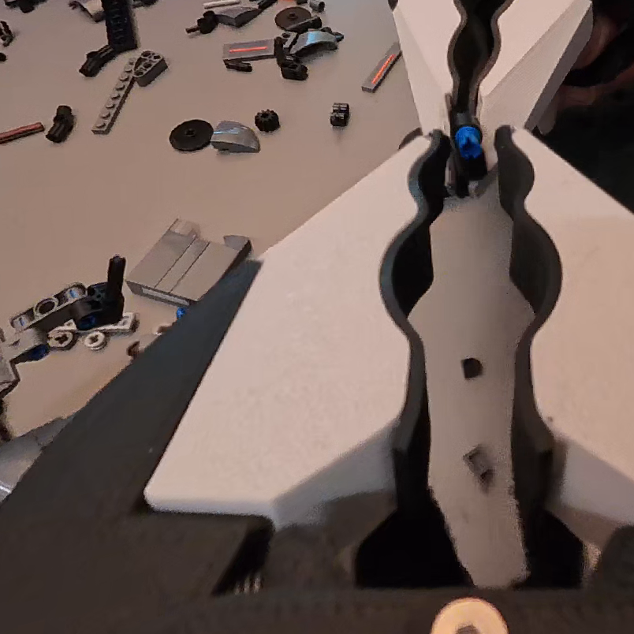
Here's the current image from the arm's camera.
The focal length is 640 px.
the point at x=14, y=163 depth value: 38.8 cm.
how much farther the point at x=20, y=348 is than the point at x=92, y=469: 15.5 cm.
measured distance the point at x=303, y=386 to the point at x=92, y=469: 2.2 cm.
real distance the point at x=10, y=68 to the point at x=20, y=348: 27.9 cm.
